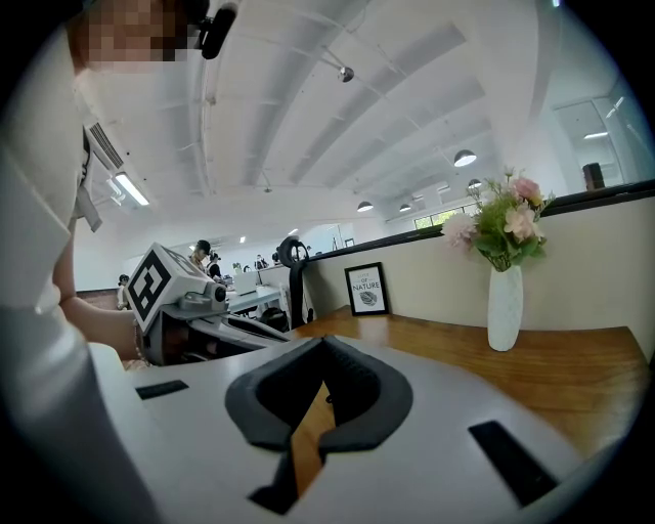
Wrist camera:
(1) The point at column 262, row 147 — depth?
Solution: The range from the camera to the point at column 262, row 147 is 2.77m.
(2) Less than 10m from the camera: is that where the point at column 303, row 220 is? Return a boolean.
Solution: true
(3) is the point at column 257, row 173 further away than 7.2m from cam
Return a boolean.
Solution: false
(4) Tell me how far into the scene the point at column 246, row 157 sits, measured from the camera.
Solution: The estimated depth of the point at column 246, row 157 from the camera is 2.83m.
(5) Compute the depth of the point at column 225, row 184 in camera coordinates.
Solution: The point at column 225, row 184 appears at a camera distance of 3.42m.
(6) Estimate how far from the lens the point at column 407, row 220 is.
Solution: The z-distance from the camera to the point at column 407, row 220 is 5.24m.
